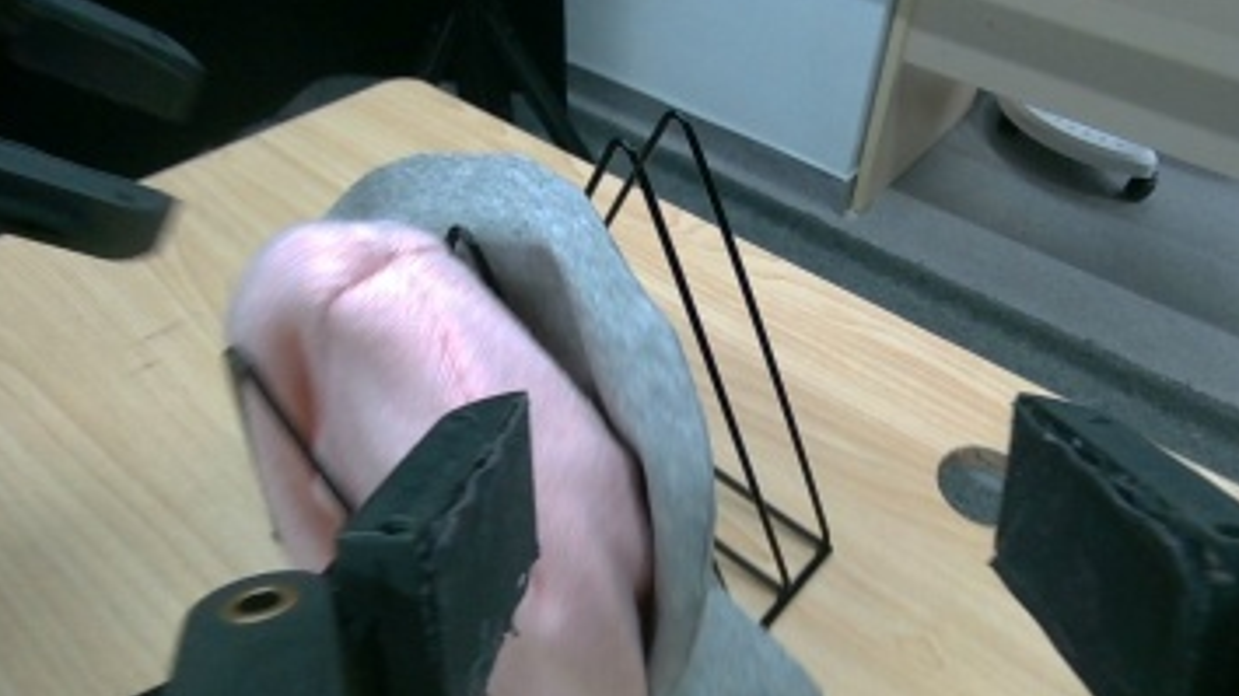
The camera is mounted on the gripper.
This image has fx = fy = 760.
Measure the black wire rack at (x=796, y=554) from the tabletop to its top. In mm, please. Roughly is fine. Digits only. 26
